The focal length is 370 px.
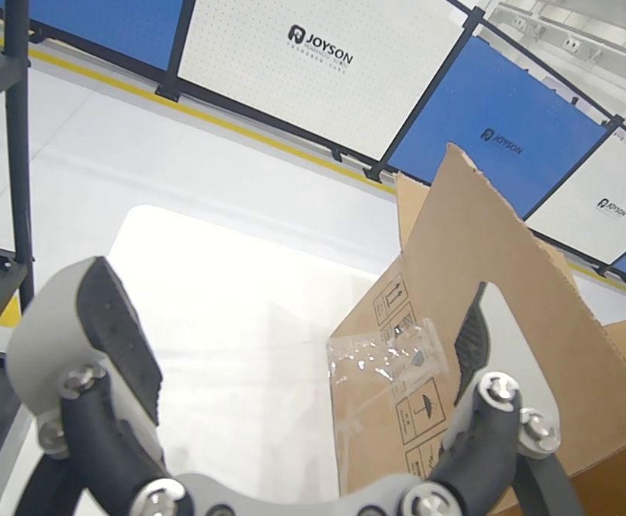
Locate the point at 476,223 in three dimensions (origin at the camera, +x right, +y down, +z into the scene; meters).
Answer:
(0.111, -0.023, 0.252)

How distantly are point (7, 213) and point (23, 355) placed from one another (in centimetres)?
139.8

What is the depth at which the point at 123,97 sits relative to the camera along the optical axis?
6.308 feet

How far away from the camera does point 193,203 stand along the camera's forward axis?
1592 millimetres

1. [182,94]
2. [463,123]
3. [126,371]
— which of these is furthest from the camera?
[463,123]

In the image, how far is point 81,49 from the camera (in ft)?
6.423

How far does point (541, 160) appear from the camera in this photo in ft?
9.400

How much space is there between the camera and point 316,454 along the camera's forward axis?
347 millimetres

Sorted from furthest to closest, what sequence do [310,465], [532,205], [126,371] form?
[532,205] > [310,465] > [126,371]

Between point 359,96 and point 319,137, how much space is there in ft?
1.204

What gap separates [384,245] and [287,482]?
1879 millimetres

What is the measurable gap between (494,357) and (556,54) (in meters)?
6.332

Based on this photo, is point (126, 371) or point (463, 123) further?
point (463, 123)

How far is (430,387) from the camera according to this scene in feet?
0.886

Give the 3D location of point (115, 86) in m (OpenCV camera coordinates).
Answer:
(-1.104, -0.964, 1.964)

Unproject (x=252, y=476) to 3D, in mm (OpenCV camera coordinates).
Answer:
(-52, 191, 306)

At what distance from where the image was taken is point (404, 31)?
83.12 inches

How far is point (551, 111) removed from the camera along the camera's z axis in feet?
8.459

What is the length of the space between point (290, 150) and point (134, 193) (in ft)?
4.047

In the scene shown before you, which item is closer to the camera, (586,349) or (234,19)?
(586,349)

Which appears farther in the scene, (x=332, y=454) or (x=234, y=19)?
(x=234, y=19)

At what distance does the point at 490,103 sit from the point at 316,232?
5.235 ft

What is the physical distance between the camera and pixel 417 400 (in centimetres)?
28.0
